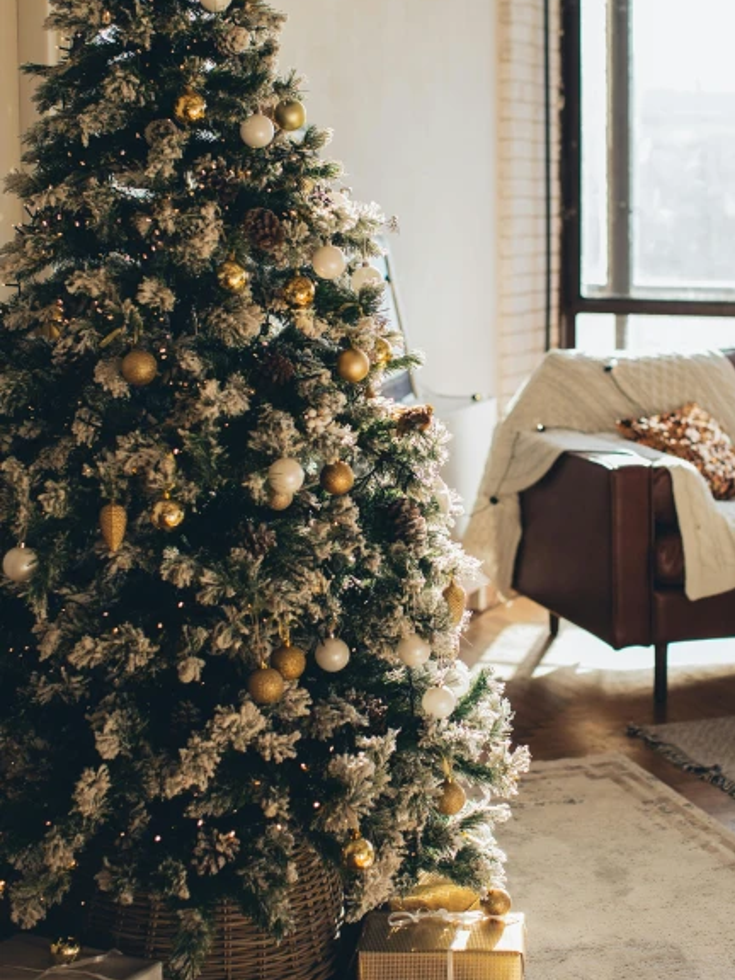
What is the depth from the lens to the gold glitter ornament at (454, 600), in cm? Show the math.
Edge pixels: (450, 582), (461, 620)
True size across the view: about 7.0 cm
Apparent size = sqrt((461 - 450)^2 + (620 - 582)^2) = 40 px
Focal length: about 1550 px
Distance = focal length * true size / apparent size = 1550 * 7.0 / 40 = 271.2 cm
